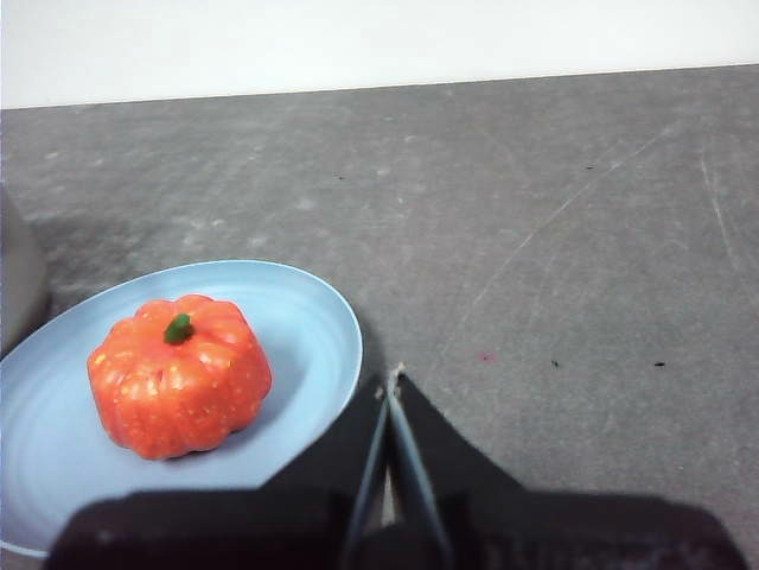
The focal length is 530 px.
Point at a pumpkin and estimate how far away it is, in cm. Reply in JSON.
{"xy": [179, 375], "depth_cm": 23.0}
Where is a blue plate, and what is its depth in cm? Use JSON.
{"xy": [321, 331], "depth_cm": 31.8}
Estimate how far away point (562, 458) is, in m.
0.242
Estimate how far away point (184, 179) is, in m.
0.536
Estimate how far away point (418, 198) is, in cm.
45.8
